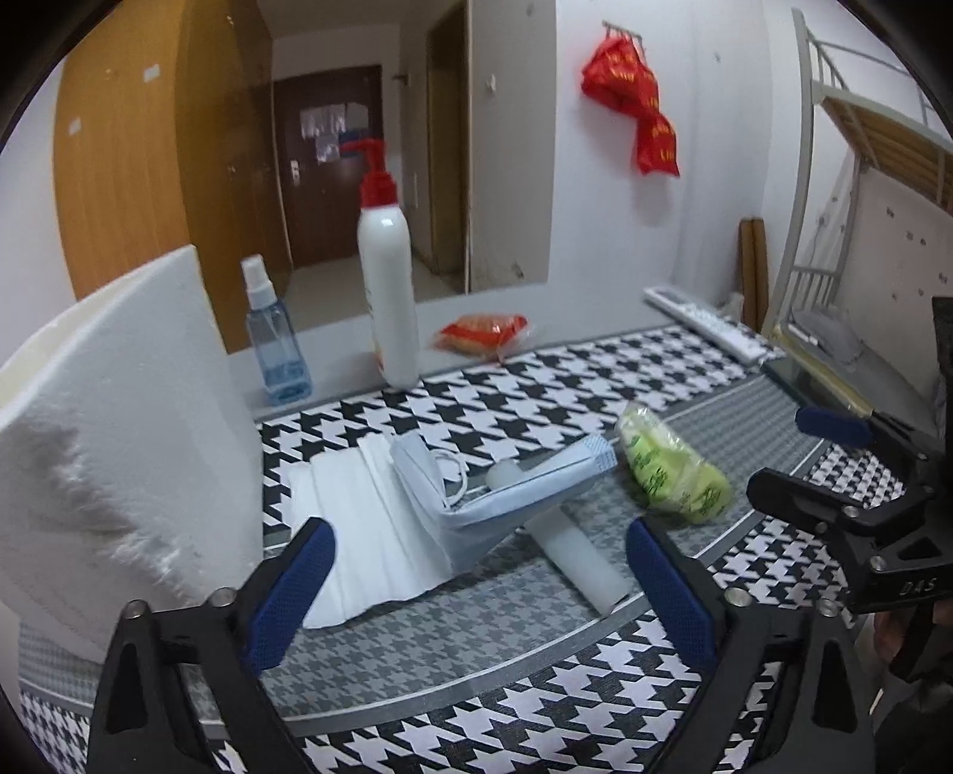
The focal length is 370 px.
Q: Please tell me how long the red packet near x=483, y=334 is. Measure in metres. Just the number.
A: 0.077
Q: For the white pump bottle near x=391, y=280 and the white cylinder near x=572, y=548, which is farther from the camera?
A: white pump bottle
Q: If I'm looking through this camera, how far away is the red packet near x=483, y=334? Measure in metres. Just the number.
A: 0.332
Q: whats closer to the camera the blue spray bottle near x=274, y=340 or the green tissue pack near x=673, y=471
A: green tissue pack
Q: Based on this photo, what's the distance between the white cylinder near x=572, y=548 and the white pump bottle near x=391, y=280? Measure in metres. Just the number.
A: 0.209
